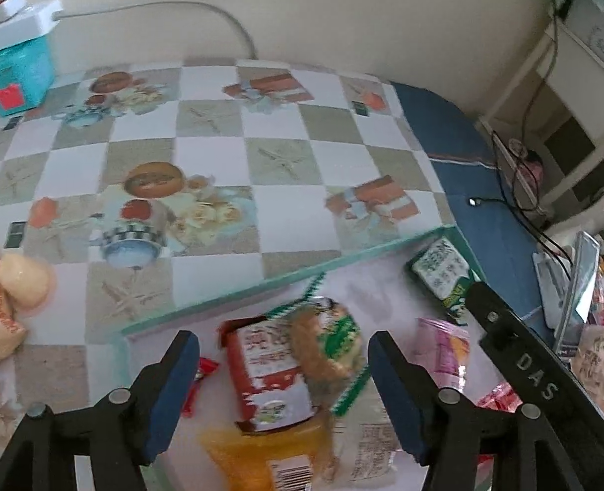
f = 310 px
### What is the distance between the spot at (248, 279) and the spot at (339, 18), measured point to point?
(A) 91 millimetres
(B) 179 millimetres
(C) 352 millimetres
(C)

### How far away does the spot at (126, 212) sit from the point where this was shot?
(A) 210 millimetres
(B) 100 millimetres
(A)

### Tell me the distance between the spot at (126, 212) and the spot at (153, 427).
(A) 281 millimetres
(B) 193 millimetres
(B)

